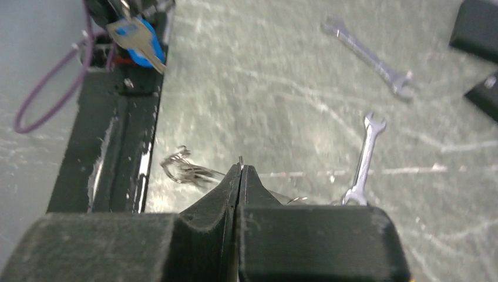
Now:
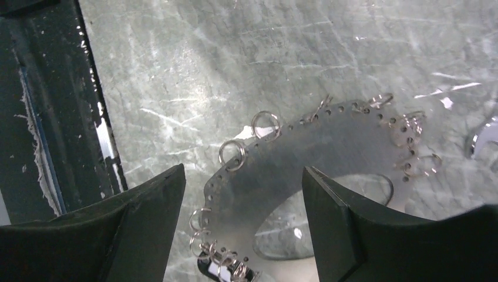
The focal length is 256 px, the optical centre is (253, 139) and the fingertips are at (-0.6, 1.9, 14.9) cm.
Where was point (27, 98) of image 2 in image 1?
[109, 131]
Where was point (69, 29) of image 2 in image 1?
[149, 107]
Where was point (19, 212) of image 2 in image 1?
[60, 195]
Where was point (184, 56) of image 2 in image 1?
[207, 132]
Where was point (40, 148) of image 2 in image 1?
[101, 159]
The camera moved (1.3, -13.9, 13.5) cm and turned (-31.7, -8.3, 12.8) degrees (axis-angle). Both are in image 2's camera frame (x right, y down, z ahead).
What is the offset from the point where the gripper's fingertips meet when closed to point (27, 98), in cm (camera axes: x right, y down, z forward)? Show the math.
Match in image 1: (109, 131)
Lens distortion: small
Without the rotation = (109, 131) rotated by (31.7, 8.3, -12.8) degrees = (123, 12)
Disparity in x = 123 - 27 = 96 px
Pixels from centre = 123 - 253 = -130 px
Depth = (focal length · move right - pixels from centre · move ahead) / disparity = (256 · 1.3 - (-130) · 13.5) / 96 = (332.8 - (-1755)) / 96 = 2087.8 / 96 = 21.7 cm
Right of the camera ≈ -19.5 cm
Down from the camera ≈ -3.6 cm
Offset = (right, down, depth) - fingertips = (-19.5, -3.6, 21.7) - (-0.6, 1.9, 14.9) = (-18.9, -5.5, 6.8) cm
Between the fingers? no
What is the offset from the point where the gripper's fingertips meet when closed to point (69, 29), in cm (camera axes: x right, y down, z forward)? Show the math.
Match in image 1: (149, 107)
Lens distortion: small
Without the rotation = (149, 107) rotated by (31.7, 8.3, -12.8) degrees = (149, -31)
Disparity in x = 149 - 69 = 80 px
Pixels from centre = 149 - 253 = -104 px
Depth = (focal length · move right - pixels from centre · move ahead) / disparity = (256 · 1.3 - (-104) · 13.5) / 80 = (332.8 - (-1404)) / 80 = 1736.8 / 80 = 21.7 cm
Right of the camera ≈ -15.9 cm
Down from the camera ≈ -9.4 cm
Offset = (right, down, depth) - fingertips = (-15.9, -9.4, 21.7) - (-0.6, 1.9, 14.9) = (-15.3, -11.3, 6.8) cm
Between the fingers? no
